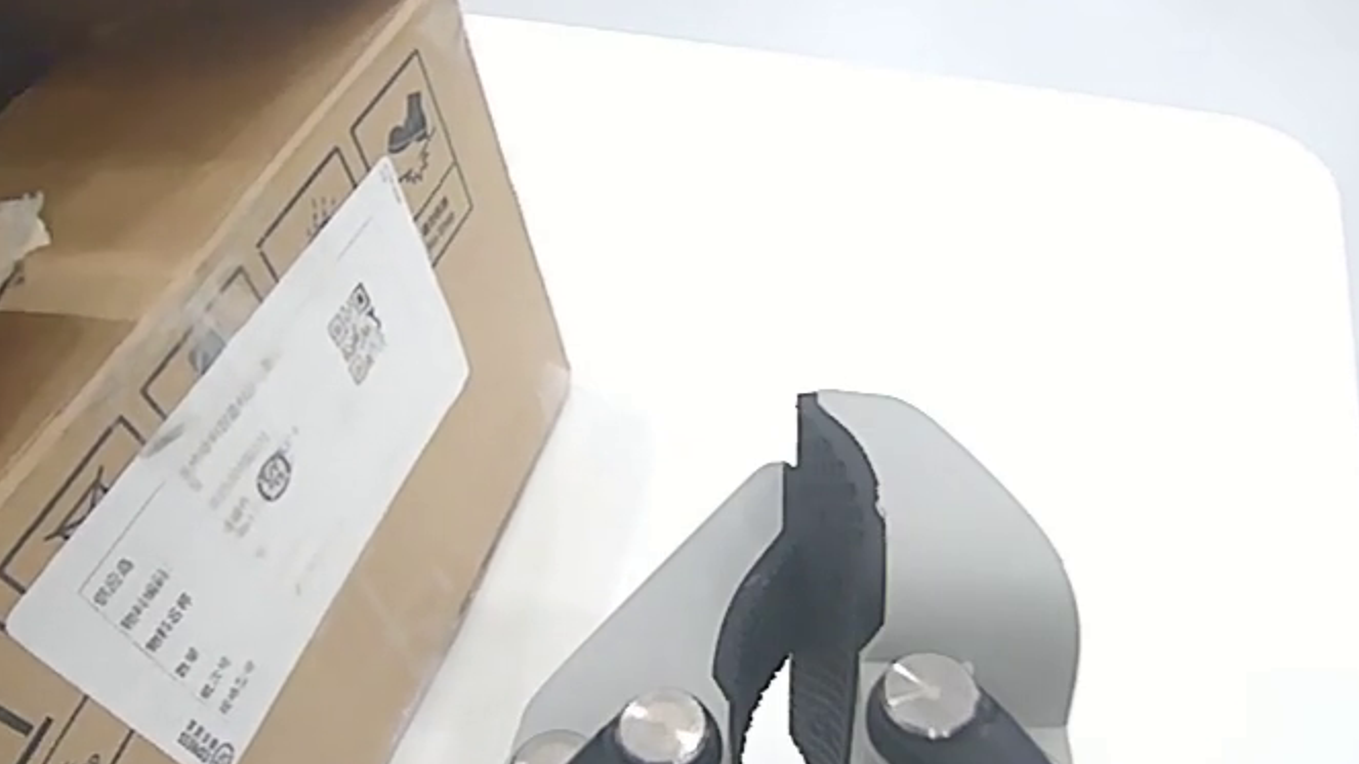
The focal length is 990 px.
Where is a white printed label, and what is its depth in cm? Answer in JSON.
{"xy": [193, 586], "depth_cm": 18.6}
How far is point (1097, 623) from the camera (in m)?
0.291
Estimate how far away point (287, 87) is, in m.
0.200
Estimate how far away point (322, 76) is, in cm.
20.1
